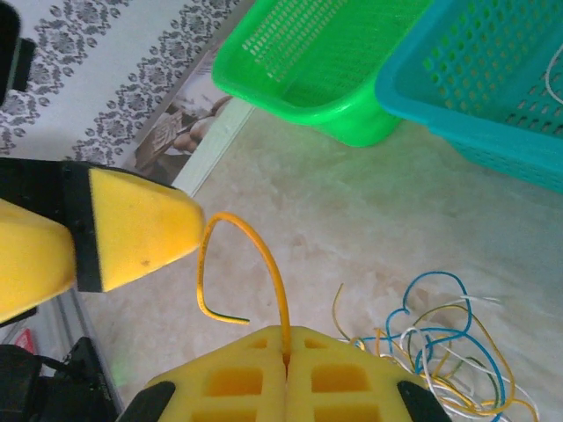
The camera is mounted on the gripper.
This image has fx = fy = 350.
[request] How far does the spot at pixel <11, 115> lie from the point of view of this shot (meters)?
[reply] That's 0.514 m.
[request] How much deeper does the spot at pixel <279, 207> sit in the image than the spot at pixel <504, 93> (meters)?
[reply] About 0.105 m.
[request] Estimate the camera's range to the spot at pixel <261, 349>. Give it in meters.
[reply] 0.076 m.
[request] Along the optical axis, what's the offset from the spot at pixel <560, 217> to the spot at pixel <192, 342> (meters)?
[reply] Around 0.135 m, I think.
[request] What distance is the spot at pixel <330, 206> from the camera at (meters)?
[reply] 0.350 m.
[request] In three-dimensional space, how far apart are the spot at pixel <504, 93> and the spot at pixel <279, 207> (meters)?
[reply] Best guess: 0.234 m.
